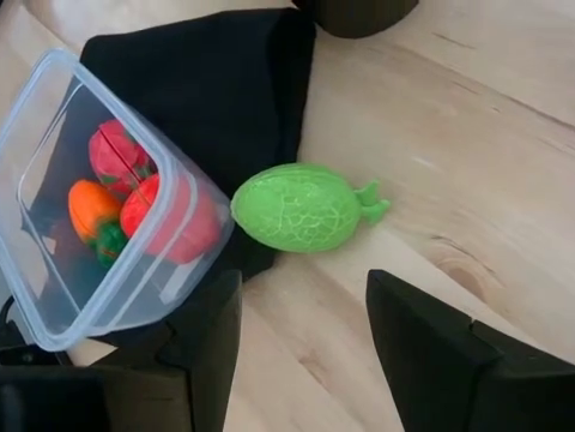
I want to know the distance between the gripper fingertips and the glossy red fruit @ (195, 241). Answer in m.
Answer:
0.126 metres
